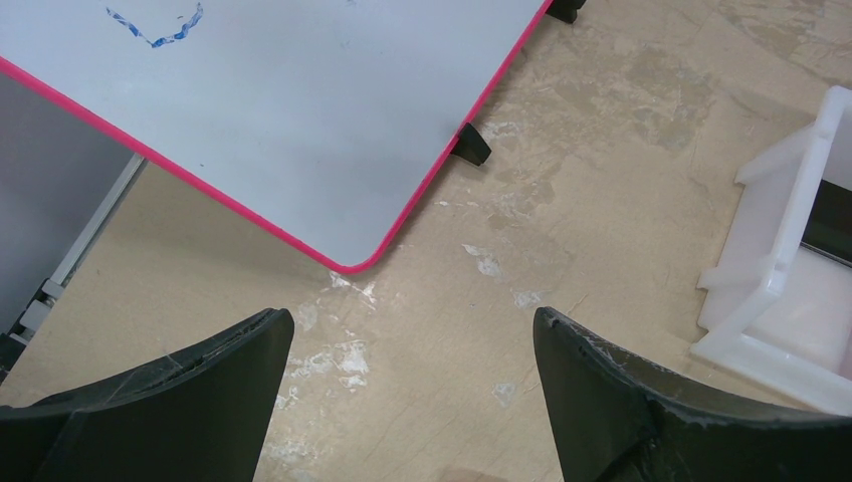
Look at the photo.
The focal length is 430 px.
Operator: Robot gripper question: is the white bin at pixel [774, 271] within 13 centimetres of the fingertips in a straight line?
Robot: No.
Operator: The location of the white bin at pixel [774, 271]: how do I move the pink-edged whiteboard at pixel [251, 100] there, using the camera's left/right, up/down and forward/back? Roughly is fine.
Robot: Right: 29 centimetres, then down: 10 centimetres, then back: 0 centimetres.
